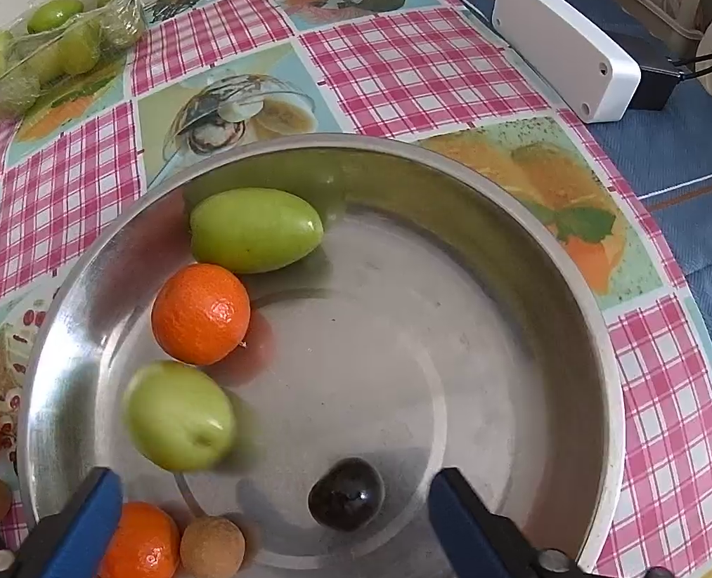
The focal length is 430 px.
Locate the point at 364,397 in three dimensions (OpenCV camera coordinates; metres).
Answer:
(0.004, 0.043, 0.166)

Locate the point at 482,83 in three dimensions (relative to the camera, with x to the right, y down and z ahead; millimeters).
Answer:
(83, -129, 241)

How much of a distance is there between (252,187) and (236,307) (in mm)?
61

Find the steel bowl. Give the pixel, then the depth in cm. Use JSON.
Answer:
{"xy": [590, 324], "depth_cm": 13.8}

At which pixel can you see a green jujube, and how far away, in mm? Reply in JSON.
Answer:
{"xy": [254, 230], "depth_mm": 166}

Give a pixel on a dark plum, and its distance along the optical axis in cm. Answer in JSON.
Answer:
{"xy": [346, 494], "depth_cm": 12.9}

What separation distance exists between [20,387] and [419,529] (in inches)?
8.46

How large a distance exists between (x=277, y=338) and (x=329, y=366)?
2.6cm

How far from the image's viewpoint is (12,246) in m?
0.220

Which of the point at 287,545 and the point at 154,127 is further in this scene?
the point at 154,127

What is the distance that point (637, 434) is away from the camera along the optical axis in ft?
0.492

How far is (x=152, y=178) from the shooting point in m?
0.227

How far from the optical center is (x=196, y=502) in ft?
0.492

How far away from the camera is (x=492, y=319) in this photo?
0.172 meters

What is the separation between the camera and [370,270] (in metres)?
0.189

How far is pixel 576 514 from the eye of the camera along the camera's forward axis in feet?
0.388

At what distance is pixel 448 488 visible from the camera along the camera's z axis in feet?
0.317

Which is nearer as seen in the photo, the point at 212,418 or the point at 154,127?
the point at 212,418

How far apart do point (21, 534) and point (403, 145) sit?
0.263 metres

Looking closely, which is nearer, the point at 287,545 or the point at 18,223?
the point at 287,545

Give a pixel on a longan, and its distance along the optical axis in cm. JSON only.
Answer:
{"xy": [212, 550], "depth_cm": 12.4}
